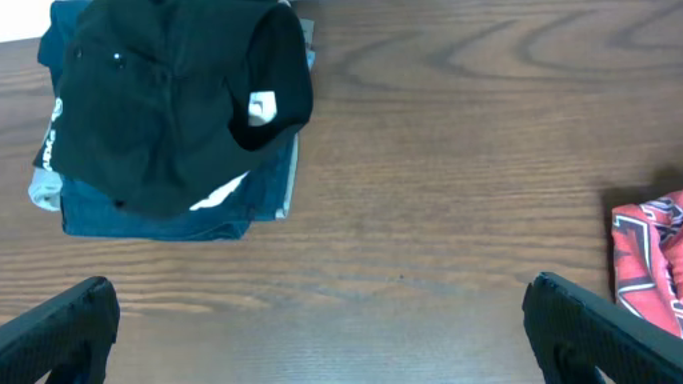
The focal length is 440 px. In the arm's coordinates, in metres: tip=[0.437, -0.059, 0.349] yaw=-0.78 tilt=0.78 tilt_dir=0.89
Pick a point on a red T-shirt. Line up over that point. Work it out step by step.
Red T-shirt: pixel (679, 256)
Going straight down, the gripper lands at: (352, 288)
Offset right in the picture ≈ 0.288 m
Offset up in the picture ≈ 0.029 m
Picture right, in the arm's axes = (cos(yaw), sin(yaw)) = (cos(-0.78), sin(-0.78)) = (0.711, -0.703)
Picture up, in the arm's axes = (-sin(yaw), cos(yaw)) = (0.703, 0.711)
Move = offset right × picture right + offset up × picture up = 0.288 × (0.711, -0.703) + 0.029 × (0.703, 0.711) = (0.225, -0.182) m
Goal = tip + move = (0.437, -0.059) + (0.225, -0.182) = (0.662, -0.241) m
Length of the move = √(0.225² + (-0.182)²) = 0.289 m
Lined up already (within 0.02 m)? 0.289 ≥ 0.02, so no
